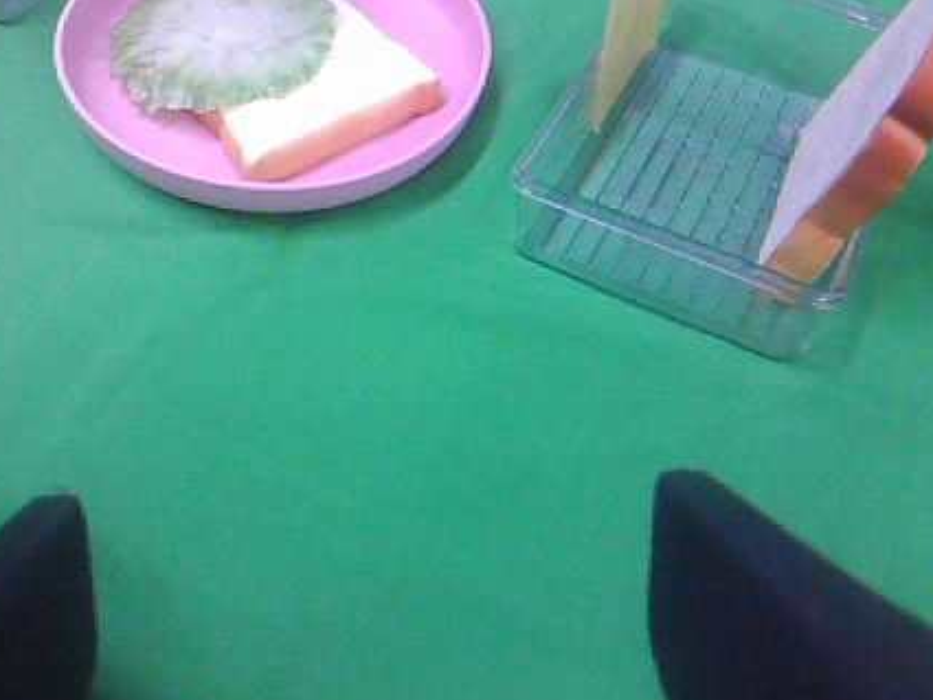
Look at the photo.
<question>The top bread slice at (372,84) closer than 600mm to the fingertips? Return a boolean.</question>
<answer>True</answer>
